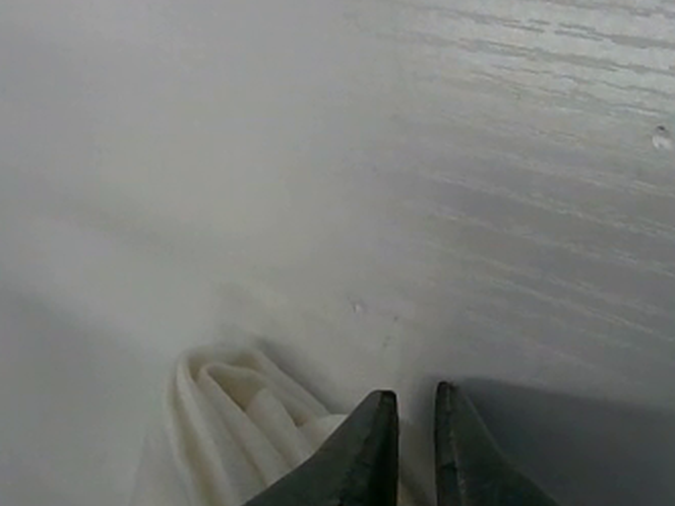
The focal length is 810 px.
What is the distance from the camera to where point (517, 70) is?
12.5 centimetres

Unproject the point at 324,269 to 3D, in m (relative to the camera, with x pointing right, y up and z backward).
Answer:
(-0.002, -0.003, -0.160)

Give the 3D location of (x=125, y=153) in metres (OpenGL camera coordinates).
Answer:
(-0.048, 0.023, -0.194)

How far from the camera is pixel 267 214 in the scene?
0.17 metres

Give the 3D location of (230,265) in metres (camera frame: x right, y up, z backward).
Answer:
(-0.022, -0.003, -0.178)

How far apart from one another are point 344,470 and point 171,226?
3.94 inches

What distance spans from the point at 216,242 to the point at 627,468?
0.10 metres

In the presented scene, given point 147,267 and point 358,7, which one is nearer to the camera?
point 358,7

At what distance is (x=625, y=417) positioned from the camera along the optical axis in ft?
0.40

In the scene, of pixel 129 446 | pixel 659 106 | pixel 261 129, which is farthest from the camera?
pixel 129 446

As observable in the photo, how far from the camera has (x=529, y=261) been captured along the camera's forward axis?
13.0cm

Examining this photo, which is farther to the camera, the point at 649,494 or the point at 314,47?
the point at 314,47

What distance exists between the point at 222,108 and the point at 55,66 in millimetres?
58

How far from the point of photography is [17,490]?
0.26 m

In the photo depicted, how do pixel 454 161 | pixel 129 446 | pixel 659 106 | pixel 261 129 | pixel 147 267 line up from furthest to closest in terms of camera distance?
pixel 129 446 > pixel 147 267 > pixel 261 129 > pixel 454 161 > pixel 659 106

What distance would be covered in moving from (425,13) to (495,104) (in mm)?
20

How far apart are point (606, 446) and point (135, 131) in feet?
0.41

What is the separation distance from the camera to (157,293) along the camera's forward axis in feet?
0.64

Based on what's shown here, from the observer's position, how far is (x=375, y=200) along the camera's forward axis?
149 millimetres

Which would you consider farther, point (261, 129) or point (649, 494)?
point (261, 129)

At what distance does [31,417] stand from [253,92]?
0.455 feet

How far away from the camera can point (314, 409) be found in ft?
0.54

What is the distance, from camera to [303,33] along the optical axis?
152 millimetres
